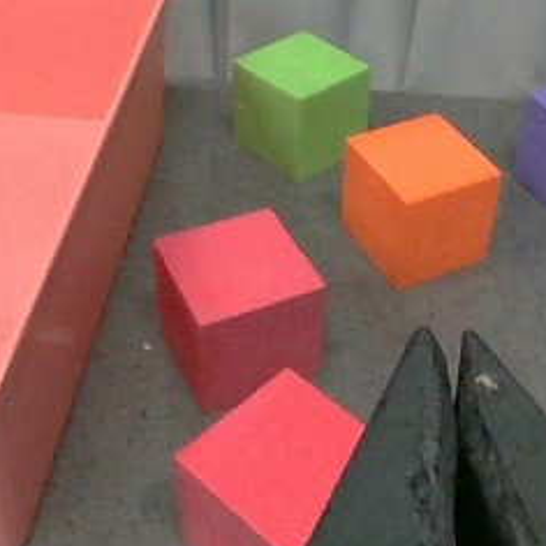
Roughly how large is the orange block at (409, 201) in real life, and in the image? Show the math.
Physical span ≈ 9.1 cm
Endpoints: (346, 223), (498, 172)
Span in pixels = √((498 - 346)² + (223 - 172)²) = 160 px
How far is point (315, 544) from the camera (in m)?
0.068
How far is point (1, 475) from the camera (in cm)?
31.8
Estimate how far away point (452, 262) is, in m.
0.502
